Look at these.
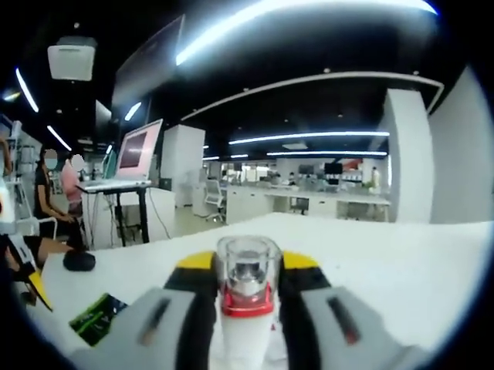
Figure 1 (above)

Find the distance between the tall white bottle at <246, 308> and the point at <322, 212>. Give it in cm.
225 cm

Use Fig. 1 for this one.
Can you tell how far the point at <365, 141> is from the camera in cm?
399 cm

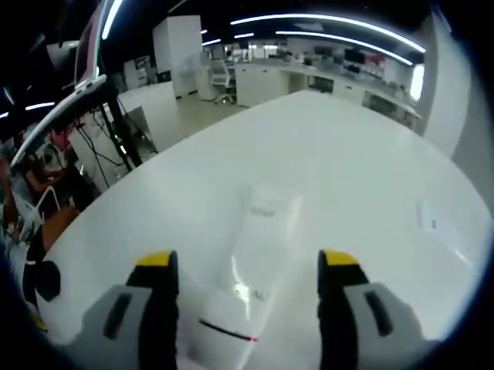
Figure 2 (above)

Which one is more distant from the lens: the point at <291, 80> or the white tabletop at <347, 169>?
the point at <291, 80>

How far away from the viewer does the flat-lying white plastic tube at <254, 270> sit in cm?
12 cm

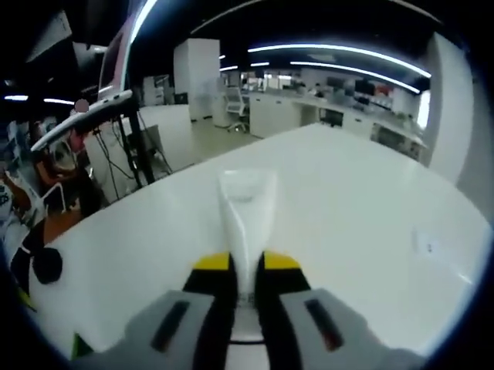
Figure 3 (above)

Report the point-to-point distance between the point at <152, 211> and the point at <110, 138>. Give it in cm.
145 cm

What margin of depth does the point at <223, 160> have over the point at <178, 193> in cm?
10 cm

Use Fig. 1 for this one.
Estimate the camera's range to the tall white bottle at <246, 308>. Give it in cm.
8 cm

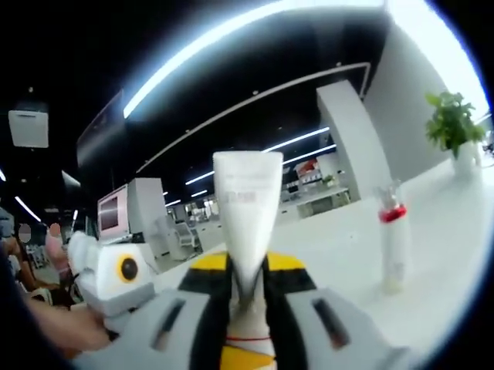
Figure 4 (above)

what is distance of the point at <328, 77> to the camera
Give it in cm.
216 cm

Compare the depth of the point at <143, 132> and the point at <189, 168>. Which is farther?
the point at <189, 168>

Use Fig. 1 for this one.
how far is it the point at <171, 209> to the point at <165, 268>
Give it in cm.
171 cm

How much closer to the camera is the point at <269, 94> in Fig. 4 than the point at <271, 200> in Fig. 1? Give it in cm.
41 cm

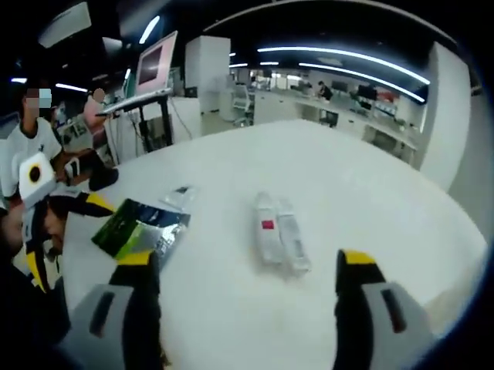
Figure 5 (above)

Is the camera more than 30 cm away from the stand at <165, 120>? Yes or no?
yes

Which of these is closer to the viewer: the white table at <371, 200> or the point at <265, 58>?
the white table at <371, 200>

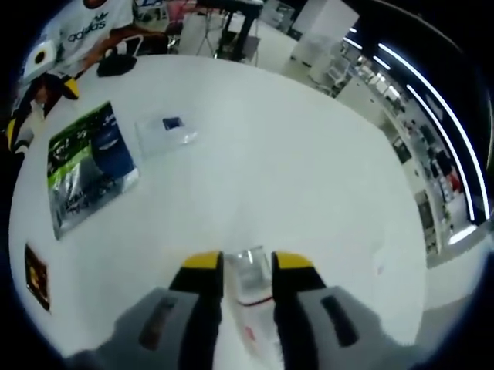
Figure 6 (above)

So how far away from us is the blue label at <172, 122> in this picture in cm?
17 cm

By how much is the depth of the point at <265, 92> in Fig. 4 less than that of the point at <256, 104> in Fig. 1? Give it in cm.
99 cm

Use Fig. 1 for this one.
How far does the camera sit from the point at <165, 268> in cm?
30 cm

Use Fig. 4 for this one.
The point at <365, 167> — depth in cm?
205 cm

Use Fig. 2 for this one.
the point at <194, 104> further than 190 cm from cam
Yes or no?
yes

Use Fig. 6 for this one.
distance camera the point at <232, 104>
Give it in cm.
22 cm

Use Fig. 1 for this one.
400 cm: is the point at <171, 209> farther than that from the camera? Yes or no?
no

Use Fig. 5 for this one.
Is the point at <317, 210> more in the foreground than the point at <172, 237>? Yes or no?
no

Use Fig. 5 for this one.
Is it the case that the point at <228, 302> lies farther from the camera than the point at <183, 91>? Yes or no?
no

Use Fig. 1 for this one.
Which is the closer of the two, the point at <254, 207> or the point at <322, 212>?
the point at <322, 212>

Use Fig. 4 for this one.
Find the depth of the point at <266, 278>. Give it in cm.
8 cm

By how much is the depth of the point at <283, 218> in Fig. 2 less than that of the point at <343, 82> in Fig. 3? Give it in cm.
300 cm

